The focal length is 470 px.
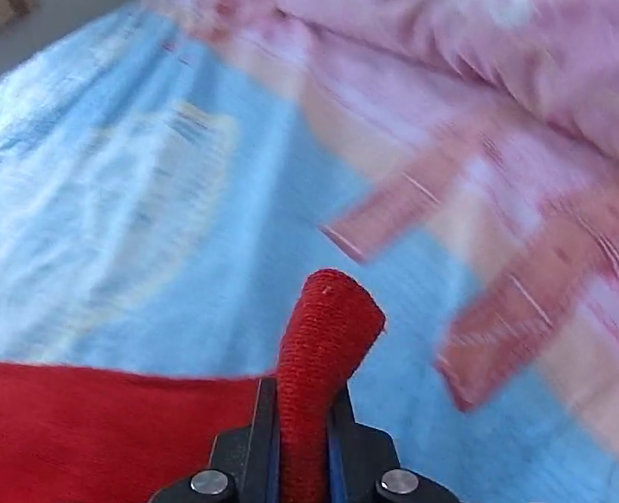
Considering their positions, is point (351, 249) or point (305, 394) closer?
point (305, 394)

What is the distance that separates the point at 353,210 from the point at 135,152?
0.274 m

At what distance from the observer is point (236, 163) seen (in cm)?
39.3

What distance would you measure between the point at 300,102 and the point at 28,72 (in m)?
1.007

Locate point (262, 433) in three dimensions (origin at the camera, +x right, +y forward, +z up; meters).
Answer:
(-0.009, 0.089, -0.037)

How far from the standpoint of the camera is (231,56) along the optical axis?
1.833 ft

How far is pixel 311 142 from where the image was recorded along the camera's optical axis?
381mm

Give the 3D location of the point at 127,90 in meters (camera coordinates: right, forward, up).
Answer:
(-0.260, 0.603, 0.234)

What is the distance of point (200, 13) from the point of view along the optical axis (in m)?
0.769

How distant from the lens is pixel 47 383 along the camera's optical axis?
0.919ft

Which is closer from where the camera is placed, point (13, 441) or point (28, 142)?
point (13, 441)

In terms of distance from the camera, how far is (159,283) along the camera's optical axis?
12.62 inches

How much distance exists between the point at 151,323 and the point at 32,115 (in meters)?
0.642

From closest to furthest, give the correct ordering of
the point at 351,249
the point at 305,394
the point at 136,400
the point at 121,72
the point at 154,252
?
1. the point at 305,394
2. the point at 136,400
3. the point at 351,249
4. the point at 154,252
5. the point at 121,72

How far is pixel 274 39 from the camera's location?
569mm

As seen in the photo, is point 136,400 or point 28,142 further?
point 28,142

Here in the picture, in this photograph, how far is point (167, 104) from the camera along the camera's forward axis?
0.526 m

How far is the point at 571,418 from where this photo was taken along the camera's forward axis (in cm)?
19.0

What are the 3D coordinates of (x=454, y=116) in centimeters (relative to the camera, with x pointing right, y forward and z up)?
(12.1, 36.3, 11.3)

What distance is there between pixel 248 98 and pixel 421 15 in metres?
0.198

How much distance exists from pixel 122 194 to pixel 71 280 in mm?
102

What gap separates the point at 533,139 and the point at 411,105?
116 millimetres

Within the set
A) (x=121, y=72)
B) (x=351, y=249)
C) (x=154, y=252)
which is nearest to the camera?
(x=351, y=249)
